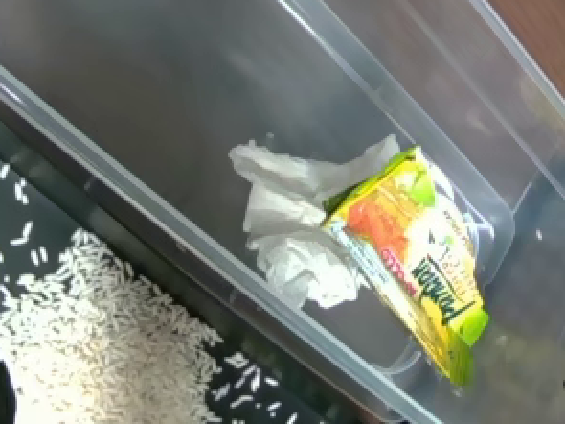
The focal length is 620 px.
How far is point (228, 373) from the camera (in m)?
0.289
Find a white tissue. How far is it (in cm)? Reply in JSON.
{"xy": [301, 256], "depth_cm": 26.2}
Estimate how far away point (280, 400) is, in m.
0.301
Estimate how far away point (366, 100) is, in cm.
32.0
